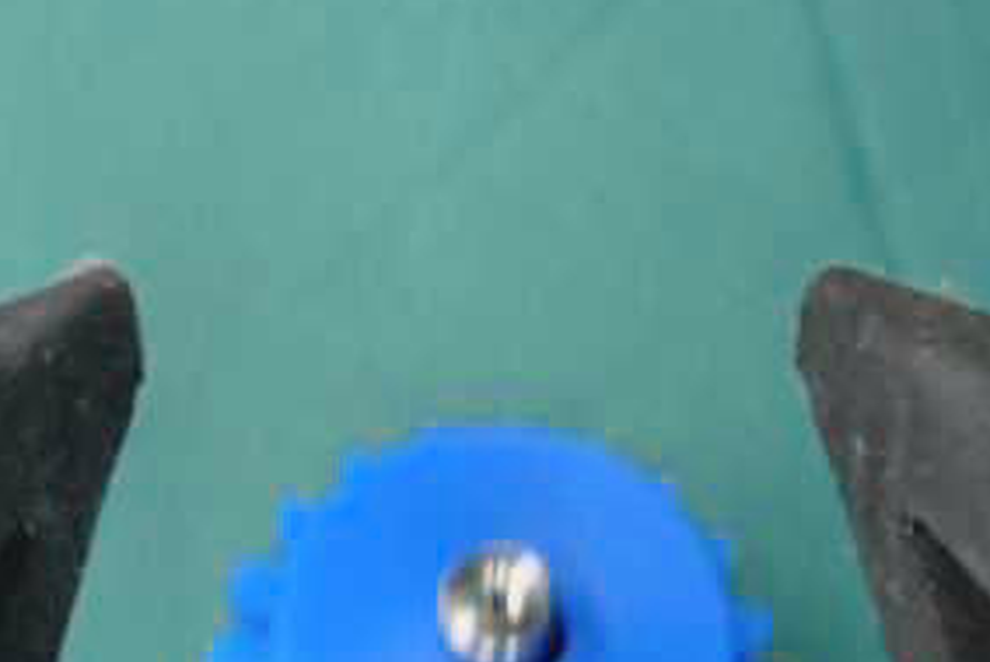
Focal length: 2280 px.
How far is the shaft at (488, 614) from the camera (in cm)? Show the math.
True size ≈ 1.2 cm
Opposite edges: (439, 625), (555, 601)
Size in the image = √((555 - 439)² + (625 - 601)²) = 118 px
Depth = focal length × true size / size in the image = 2280 × 1.2 / 118 = 23.2 cm
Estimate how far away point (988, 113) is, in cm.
33.9
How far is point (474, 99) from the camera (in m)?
0.335
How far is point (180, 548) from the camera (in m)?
0.294
